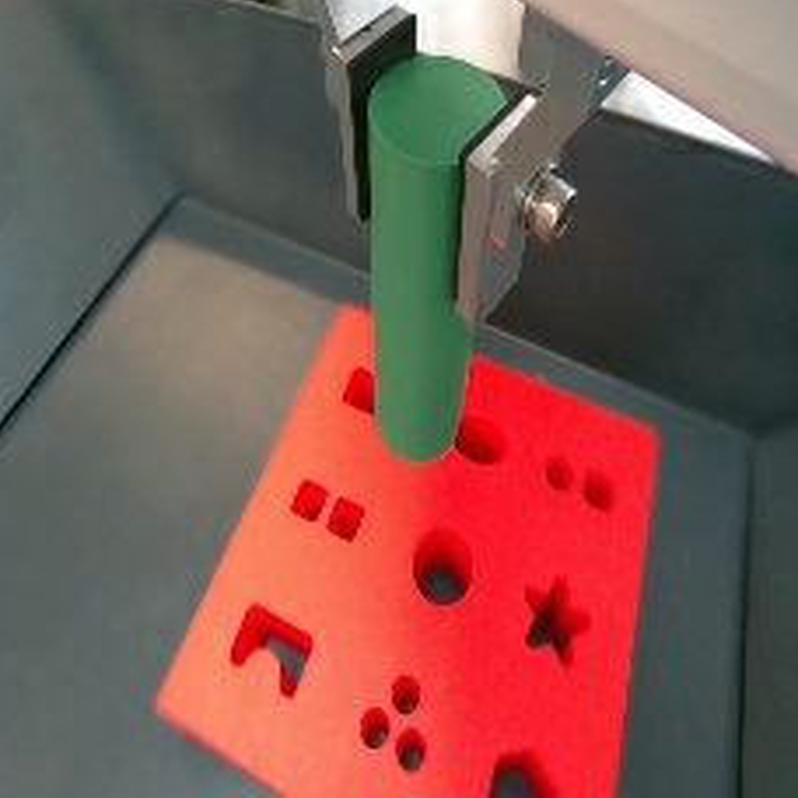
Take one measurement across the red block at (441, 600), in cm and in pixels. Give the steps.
True size: about 22.6 cm
Edges: (244, 518), (625, 677)
Size in the image = sqrt((625 - 244)^2 + (677 - 518)^2) = 413 px
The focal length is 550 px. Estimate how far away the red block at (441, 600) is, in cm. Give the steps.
Depth = focal length * true size / size in the image = 550 * 22.6 / 413 = 30.1 cm
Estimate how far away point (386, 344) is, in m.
0.161
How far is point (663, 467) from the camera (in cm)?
40.0
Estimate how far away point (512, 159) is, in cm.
10.9
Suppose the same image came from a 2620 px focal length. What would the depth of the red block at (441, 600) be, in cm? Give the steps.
Depth = focal length * true size / size in the image = 2620 * 22.6 / 413 = 143.4 cm
